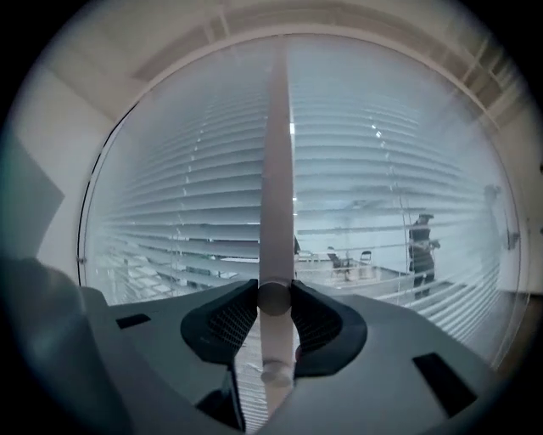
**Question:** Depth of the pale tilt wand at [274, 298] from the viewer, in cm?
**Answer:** about 10.2 centimeters

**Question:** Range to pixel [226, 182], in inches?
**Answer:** about 6.5 inches

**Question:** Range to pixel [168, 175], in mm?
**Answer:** about 198 millimeters

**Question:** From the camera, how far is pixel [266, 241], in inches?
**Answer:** about 4.6 inches

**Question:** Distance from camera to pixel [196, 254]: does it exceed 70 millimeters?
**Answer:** yes

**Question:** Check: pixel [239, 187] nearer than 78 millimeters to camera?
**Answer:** no

